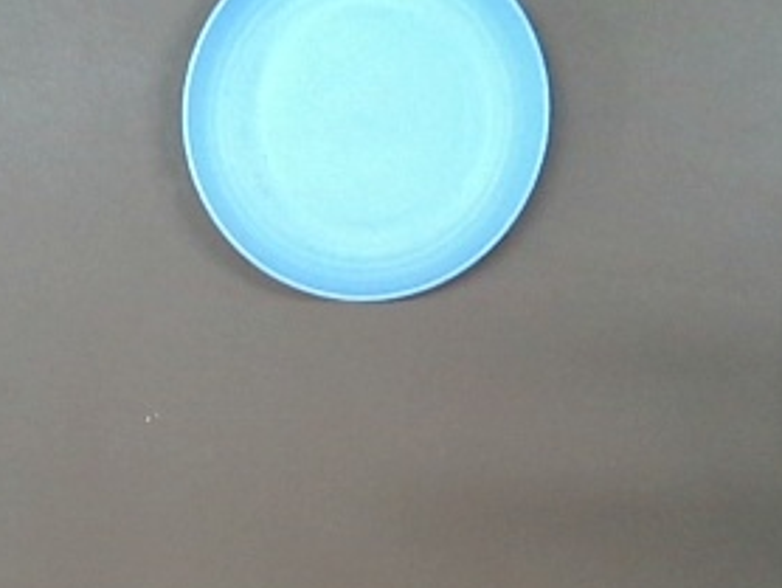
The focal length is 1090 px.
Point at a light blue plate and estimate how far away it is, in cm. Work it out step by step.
Location: (369, 71)
Opposite edges: (184, 112), (547, 112)
Apparent span = 547 − 184 = 363 px
Actual span ≈ 19.7 cm
Depth = focal length × actual span / apparent span = 1090 × 19.7 / 363 = 59.2 cm
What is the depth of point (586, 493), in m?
0.652
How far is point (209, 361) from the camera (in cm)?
64.4
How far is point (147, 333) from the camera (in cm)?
64.3
